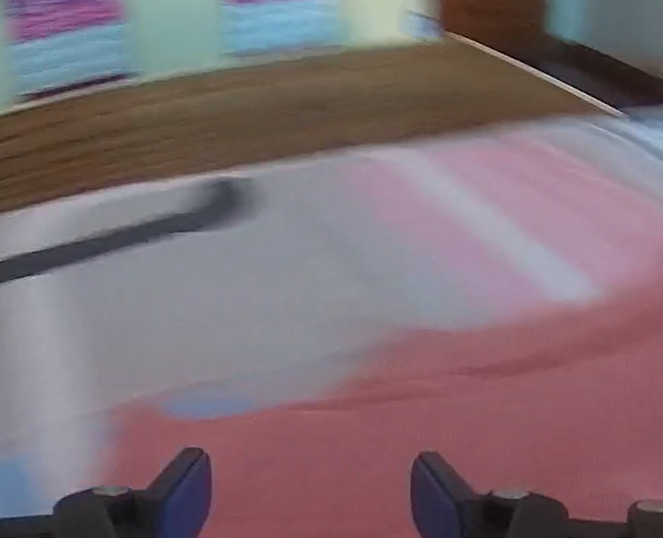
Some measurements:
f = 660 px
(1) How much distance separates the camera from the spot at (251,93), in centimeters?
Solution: I'd say 159.9 cm.
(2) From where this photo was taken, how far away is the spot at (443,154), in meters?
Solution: Roughly 0.393 m from the viewpoint.
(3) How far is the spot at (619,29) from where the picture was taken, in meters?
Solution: Close to 3.062 m.
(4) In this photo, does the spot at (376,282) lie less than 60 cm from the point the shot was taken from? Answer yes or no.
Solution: yes
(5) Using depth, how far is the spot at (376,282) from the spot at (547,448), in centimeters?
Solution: Best guess: 11.0 cm.
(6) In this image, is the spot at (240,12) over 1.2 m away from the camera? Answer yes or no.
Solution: yes
